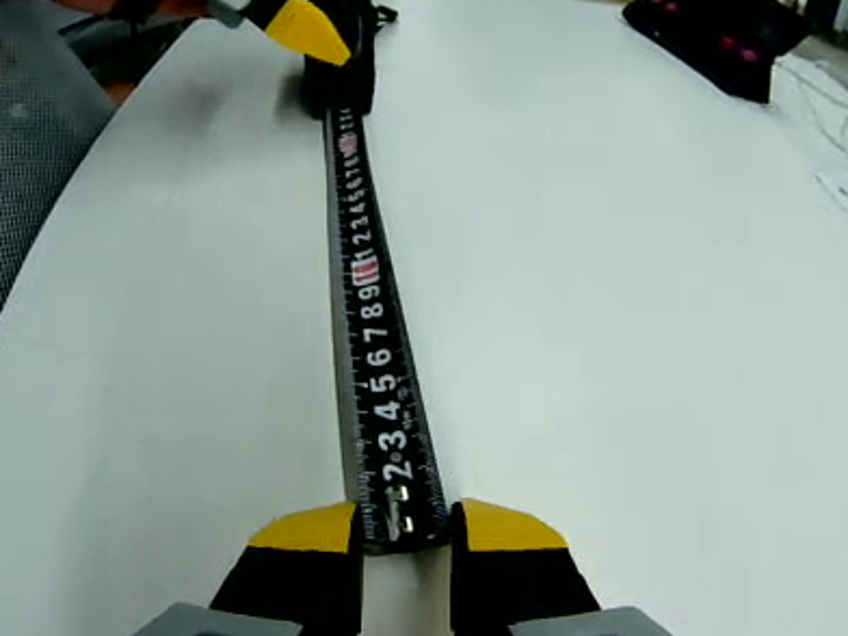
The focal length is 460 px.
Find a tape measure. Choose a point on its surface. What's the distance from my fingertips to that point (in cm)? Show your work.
Where the fingertips would meet: pixel (422, 483), depth ~ 12.5 cm
Tape measure: pixel (399, 494), depth ~ 11.5 cm
Ahead = object depth - fingertip depth = 11.5 - 12.5 = -1.0 cm
Right of the fingertips ~ -0.7 cm
Down from the fingertips ~ -0.2 cm
Straight-line distance = sqrt(ahead**2 + right**2 + down**2) = sqrt((-1.0)**2 + (-0.7)**2 + (-0.2)**2) = 1.2 cm
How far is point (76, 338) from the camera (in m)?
0.160
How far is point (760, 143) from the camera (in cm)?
27.7
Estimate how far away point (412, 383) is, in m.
0.149
